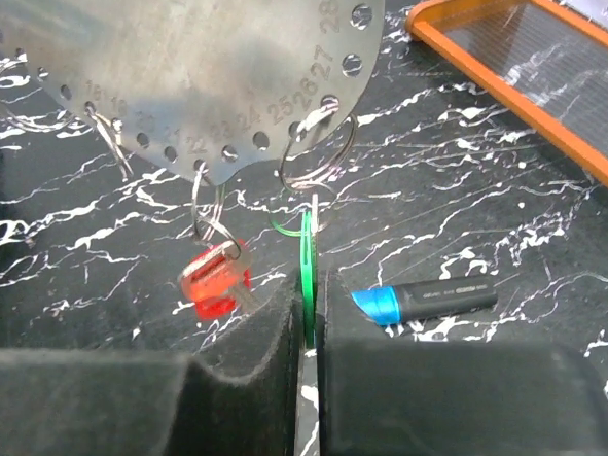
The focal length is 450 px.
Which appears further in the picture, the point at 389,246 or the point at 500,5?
the point at 500,5

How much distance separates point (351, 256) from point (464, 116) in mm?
201

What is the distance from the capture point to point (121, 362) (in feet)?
0.111

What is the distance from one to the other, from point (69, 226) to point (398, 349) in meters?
0.392

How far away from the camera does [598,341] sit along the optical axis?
28.8cm

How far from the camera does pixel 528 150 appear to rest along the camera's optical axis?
39.9 cm

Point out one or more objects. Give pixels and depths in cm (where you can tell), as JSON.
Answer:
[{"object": "keyring", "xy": [187, 56]}, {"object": "green key", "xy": [308, 251]}, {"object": "blue-capped marker", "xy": [424, 301], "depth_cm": 29.9}, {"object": "red key", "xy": [213, 281]}]

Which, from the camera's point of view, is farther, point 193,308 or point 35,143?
point 35,143

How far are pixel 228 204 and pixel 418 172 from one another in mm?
167

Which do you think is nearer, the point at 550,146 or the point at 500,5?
the point at 550,146

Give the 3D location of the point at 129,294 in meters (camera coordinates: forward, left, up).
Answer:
(0.333, 0.126, -0.048)

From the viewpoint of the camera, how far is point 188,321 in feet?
1.040

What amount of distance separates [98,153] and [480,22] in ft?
1.477

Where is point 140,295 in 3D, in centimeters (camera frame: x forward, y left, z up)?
(33.1, 11.8, -4.9)

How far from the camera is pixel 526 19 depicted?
52.5cm

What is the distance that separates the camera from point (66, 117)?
1.494 feet

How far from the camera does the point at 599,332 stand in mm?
292

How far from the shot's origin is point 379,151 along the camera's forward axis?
40.7 cm
